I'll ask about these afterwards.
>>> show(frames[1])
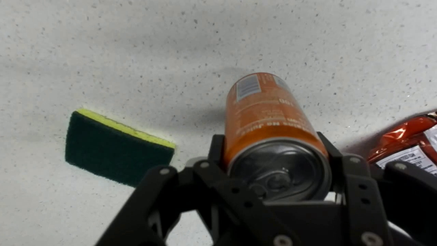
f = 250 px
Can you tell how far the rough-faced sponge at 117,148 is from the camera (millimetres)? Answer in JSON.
{"estimate_mm": 273}

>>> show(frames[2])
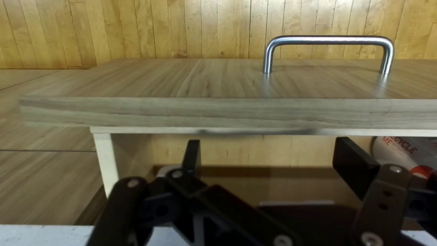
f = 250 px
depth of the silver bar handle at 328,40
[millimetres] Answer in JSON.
{"estimate_mm": 232}

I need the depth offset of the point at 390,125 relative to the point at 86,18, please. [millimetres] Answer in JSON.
{"estimate_mm": -766}

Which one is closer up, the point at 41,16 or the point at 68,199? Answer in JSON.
{"estimate": "point at 68,199"}

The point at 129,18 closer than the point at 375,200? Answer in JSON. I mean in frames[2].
{"estimate": false}

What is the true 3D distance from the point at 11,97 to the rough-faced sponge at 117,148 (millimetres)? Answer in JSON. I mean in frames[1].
{"estimate_mm": 119}

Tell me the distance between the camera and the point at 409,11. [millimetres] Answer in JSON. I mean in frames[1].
{"estimate_mm": 204}

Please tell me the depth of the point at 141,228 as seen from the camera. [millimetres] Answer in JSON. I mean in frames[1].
{"estimate_mm": 85}

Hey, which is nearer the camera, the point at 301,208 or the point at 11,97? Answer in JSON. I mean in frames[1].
{"estimate": "point at 301,208"}

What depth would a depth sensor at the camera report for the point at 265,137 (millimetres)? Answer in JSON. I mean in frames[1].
{"estimate_mm": 127}

